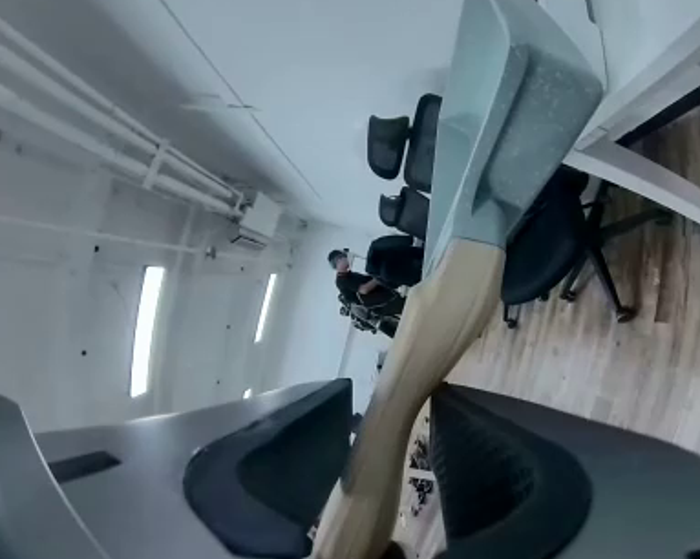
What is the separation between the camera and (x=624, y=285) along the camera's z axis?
0.81 meters

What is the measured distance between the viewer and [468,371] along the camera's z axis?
2507 mm

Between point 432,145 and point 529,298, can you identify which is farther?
point 432,145

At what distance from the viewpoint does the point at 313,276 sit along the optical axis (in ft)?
18.46

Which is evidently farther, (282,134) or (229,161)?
(229,161)

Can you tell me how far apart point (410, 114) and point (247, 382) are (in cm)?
538.5

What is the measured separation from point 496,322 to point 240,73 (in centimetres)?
258.6

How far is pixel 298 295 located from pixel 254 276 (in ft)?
3.02

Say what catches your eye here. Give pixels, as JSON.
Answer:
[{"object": "far-off person", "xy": [346, 273]}]

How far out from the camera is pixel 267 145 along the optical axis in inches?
92.36

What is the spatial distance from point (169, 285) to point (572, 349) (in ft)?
13.87

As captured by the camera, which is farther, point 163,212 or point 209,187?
point 163,212

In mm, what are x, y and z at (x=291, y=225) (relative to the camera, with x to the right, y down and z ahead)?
(-1217, -1092, 5596)

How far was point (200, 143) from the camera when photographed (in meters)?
2.71

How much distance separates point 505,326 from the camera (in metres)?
1.95

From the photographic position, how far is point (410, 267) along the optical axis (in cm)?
243.5

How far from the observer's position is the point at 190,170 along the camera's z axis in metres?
2.25

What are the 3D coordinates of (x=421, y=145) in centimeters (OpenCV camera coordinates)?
(33.0, -64.0, 118.2)
